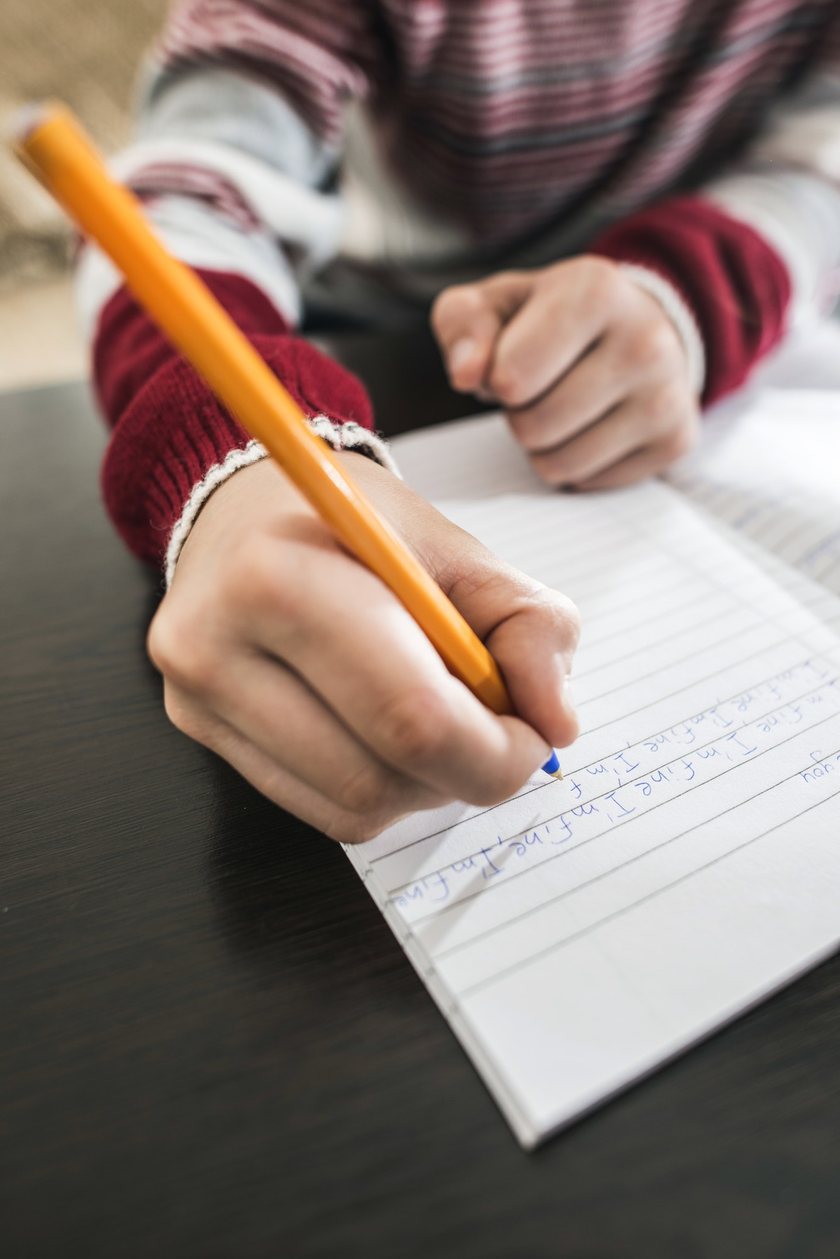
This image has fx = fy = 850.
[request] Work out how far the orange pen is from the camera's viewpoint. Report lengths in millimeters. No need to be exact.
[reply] 131
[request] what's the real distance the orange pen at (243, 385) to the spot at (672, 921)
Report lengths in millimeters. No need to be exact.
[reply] 118
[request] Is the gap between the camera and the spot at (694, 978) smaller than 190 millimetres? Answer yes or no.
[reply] Yes
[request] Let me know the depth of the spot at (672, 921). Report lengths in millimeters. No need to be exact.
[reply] 153
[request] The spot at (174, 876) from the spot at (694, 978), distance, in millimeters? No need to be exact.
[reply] 98
